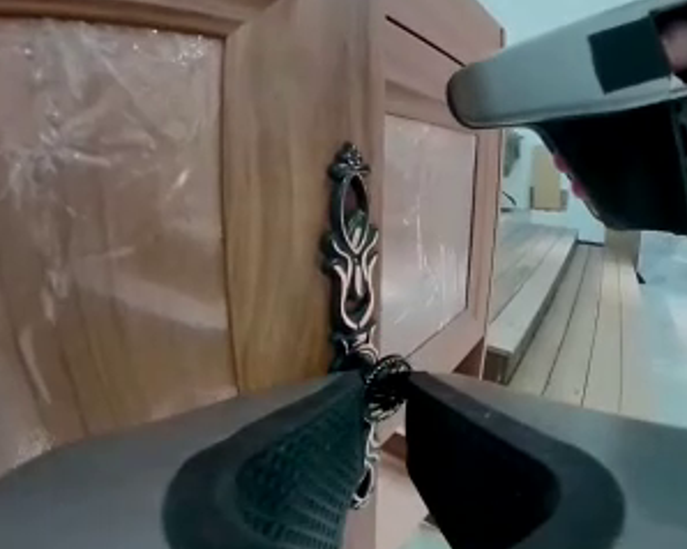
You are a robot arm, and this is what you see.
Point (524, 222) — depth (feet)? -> 6.6 feet
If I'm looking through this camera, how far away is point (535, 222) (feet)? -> 6.9 feet
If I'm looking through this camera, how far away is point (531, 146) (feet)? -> 6.7 feet
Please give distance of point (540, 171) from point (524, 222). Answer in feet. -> 1.3 feet
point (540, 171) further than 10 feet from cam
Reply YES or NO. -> NO
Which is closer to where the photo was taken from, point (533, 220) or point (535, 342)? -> Point (535, 342)
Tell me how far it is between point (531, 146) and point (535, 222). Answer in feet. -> 1.7 feet
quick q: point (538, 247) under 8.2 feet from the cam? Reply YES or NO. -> YES
